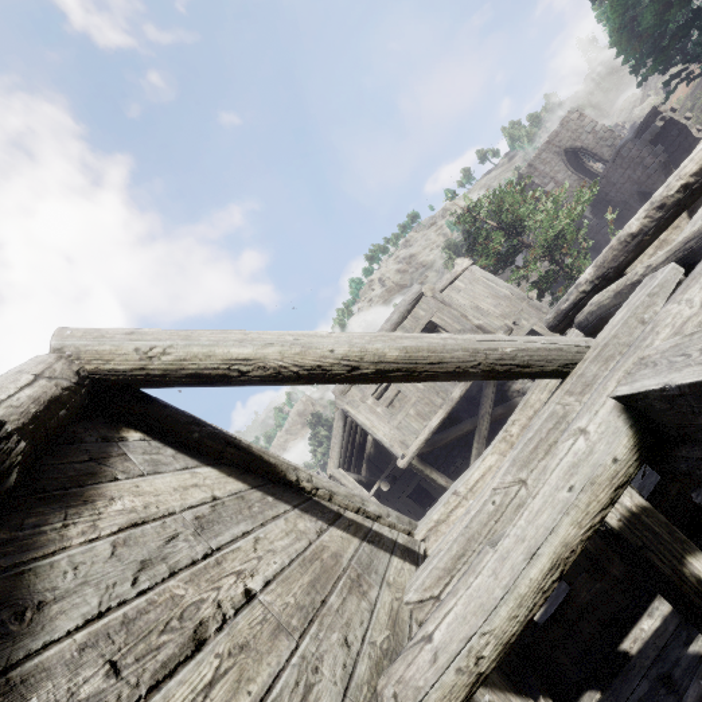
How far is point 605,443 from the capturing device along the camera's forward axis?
93.8 inches

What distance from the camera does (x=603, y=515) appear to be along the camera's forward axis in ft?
7.76

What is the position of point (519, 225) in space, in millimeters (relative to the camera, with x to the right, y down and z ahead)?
(6924, -5119, 17177)

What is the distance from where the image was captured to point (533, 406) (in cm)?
634

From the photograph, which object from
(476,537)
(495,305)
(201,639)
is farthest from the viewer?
(495,305)

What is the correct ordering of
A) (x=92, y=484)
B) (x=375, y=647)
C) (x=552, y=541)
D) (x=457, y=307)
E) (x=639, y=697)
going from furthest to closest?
1. (x=457, y=307)
2. (x=639, y=697)
3. (x=375, y=647)
4. (x=92, y=484)
5. (x=552, y=541)

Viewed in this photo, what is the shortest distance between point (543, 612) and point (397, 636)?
4131 mm

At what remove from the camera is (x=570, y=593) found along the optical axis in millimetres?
5871

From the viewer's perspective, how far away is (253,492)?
3805 millimetres

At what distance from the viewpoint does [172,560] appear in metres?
2.34

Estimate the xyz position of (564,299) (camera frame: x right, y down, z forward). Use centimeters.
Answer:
(360, -87, 700)

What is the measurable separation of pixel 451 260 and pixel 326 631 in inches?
2687

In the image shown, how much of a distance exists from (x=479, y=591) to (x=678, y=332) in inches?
75.4

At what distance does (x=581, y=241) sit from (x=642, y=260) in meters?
14.9

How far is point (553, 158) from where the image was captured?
28.4m

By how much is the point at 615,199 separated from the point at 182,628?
103 feet

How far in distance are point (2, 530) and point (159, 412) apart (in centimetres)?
176

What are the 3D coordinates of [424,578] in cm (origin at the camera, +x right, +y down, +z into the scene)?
(67, 206, 381)

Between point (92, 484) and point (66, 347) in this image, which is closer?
point (92, 484)

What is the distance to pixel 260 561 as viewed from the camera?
2.88 m

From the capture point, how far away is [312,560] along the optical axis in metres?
3.40

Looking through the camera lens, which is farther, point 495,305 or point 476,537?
point 495,305

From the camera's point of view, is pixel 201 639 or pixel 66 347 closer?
pixel 201 639
